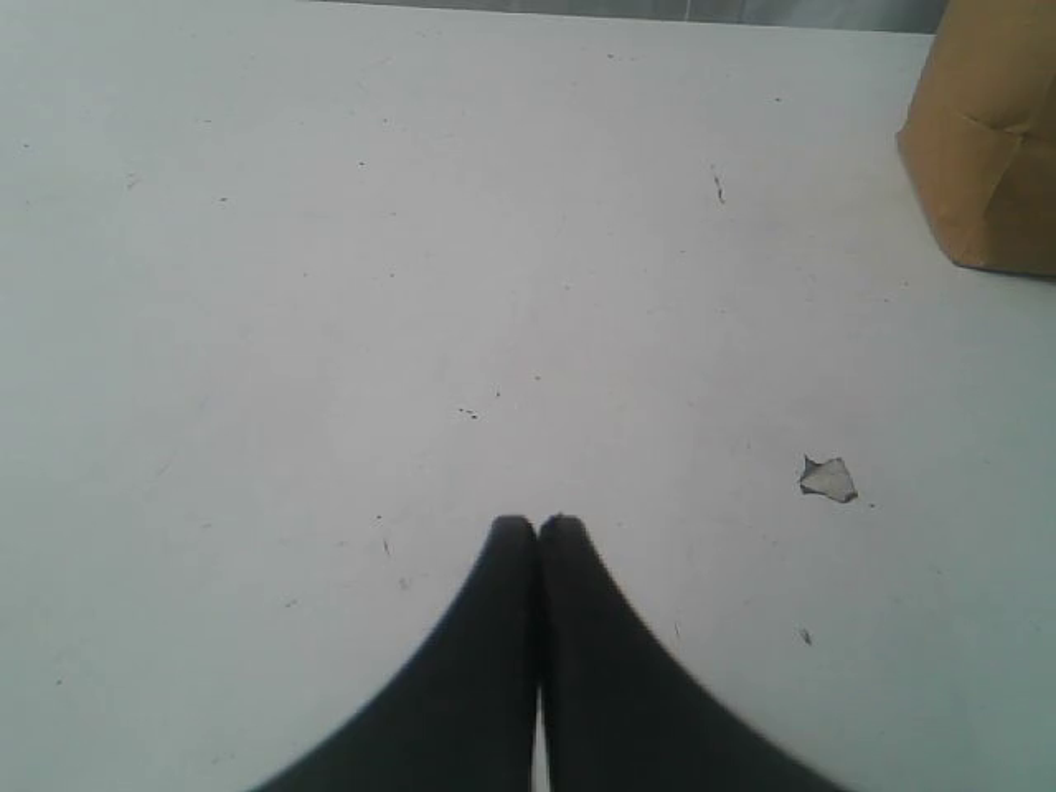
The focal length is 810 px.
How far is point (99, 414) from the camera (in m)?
0.313
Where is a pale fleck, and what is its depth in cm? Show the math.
Location: (829, 479)
Edges: (799, 478), (852, 480)
Size in the image = sqrt((852 - 799)^2 + (480 - 478)^2) = 53 px
True size ≈ 1.9 cm
Distance = focal length * true size / size in the image = 810 * 1.9 / 53 = 29.0 cm
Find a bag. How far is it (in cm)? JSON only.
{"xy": [990, 149], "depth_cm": 36.9}
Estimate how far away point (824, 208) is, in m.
0.443
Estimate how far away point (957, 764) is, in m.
0.225
